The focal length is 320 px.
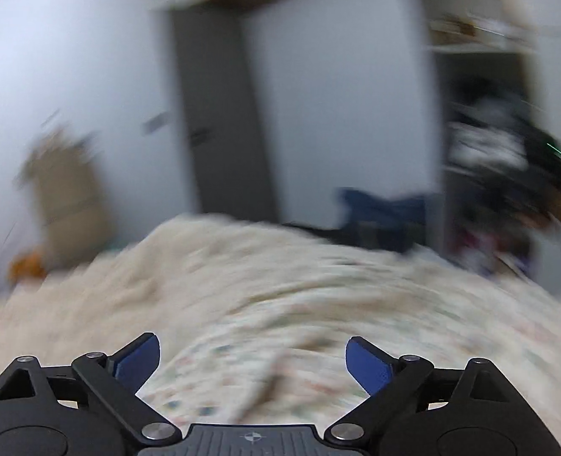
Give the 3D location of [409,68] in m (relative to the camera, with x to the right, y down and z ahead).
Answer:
(0.848, -1.064, 1.785)

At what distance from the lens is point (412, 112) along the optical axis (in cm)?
187.9

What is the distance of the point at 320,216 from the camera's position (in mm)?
2837

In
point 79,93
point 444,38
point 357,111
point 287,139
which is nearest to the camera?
point 444,38

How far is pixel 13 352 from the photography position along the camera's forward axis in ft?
1.741

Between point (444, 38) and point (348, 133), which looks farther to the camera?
point (348, 133)

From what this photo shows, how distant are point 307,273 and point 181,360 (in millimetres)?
255

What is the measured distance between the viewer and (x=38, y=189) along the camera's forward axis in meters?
1.320

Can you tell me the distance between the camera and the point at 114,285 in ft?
2.786

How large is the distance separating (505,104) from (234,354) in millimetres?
1628

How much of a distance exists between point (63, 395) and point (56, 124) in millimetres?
2179

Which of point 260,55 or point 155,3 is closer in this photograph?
point 155,3

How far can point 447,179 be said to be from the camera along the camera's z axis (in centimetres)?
136.4

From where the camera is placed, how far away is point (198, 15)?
2.123m

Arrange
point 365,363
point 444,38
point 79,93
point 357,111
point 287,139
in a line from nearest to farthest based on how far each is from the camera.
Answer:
point 365,363 < point 444,38 < point 79,93 < point 357,111 < point 287,139

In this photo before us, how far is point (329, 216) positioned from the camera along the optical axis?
2.738 meters

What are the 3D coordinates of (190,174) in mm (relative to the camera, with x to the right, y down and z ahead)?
(-673, -411, 2323)

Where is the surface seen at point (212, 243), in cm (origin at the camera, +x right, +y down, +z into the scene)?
(-16.5, 3.8, 76.9)

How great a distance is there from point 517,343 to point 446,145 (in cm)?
132.8

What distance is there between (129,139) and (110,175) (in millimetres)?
283

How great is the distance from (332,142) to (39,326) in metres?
2.317

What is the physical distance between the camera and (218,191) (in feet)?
8.233

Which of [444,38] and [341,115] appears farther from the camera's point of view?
[341,115]
